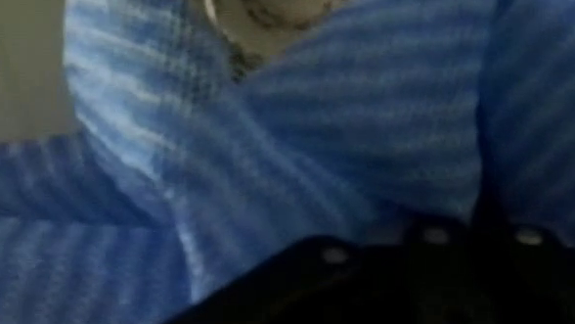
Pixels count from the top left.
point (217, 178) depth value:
135mm
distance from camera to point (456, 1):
131mm
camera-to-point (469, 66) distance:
134mm
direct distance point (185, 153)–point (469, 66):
56mm
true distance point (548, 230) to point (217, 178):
61mm
